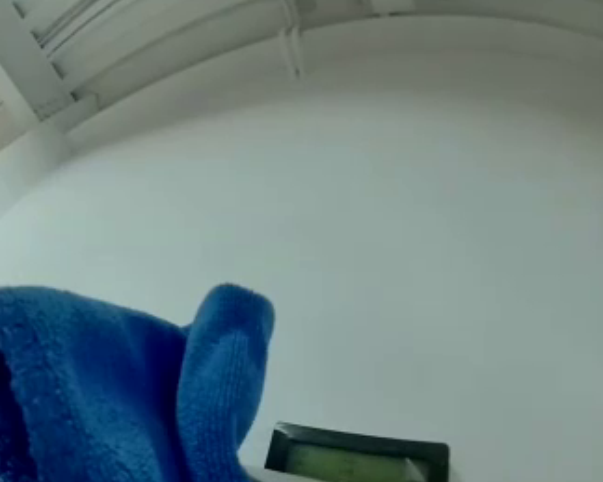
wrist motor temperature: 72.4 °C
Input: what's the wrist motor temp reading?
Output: 72.4 °C
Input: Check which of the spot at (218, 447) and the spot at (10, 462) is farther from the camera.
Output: the spot at (218, 447)
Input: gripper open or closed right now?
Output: Can't tell, since no gripper jaws are clearly visible in this view.
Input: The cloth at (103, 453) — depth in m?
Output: approx. 0.038 metres
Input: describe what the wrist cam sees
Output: The view points up at a large plain white wall, with pale ceiling beams along the top. Fuzzy blue fabric fills the lower left, and a dark-framed panel with a greenish screen is partly visible at the bottom edge.
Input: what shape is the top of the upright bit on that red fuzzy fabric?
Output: The fuzzy fabric is blue, not red, and its upright bit has a rounded top.
